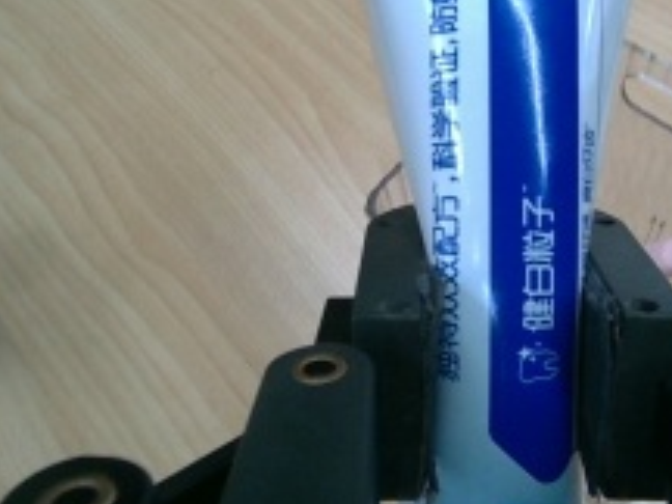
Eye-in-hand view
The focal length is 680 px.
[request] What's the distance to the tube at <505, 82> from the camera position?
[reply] 3.0 inches.
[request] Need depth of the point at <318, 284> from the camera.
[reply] 11.9 inches.
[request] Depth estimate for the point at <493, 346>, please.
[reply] 3.2 inches.
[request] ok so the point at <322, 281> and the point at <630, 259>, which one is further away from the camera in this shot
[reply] The point at <322, 281>.
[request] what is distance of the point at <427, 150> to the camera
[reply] 3.2 inches.
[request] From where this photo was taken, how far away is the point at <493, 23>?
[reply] 2.9 inches.
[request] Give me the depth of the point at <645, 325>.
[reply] 2.7 inches.
